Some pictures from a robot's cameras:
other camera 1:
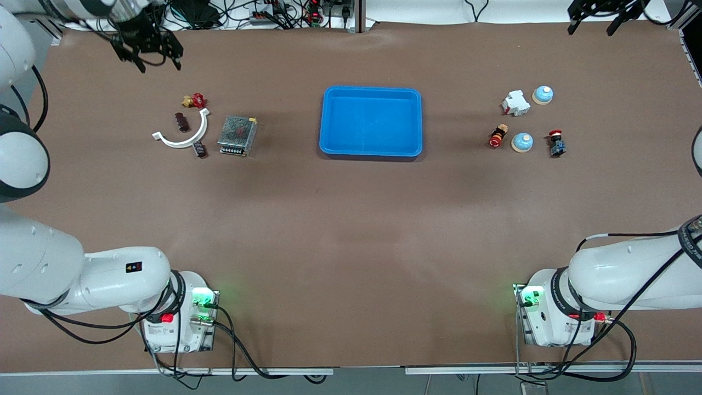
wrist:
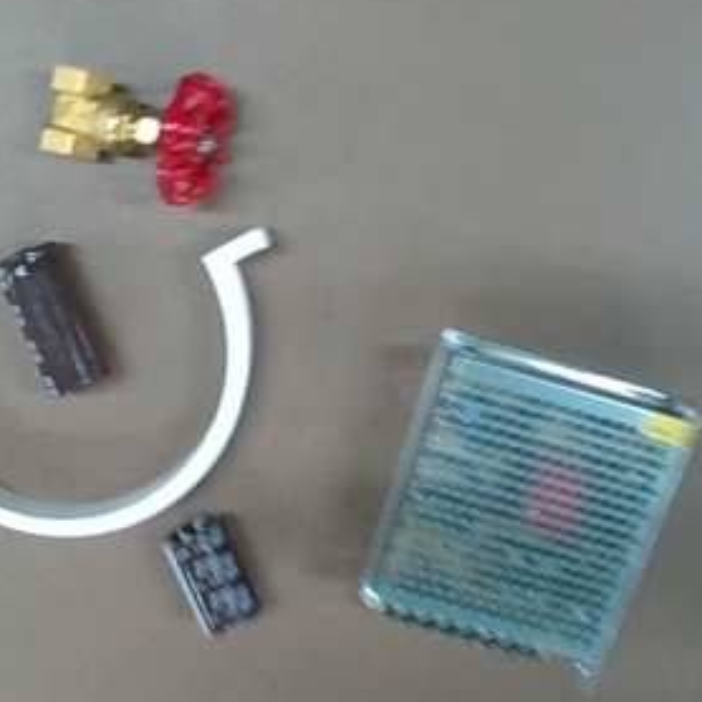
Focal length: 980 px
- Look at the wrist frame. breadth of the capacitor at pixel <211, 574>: 1 in
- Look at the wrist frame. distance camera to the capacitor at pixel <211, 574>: 17 in
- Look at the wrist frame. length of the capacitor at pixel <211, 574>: 2 in
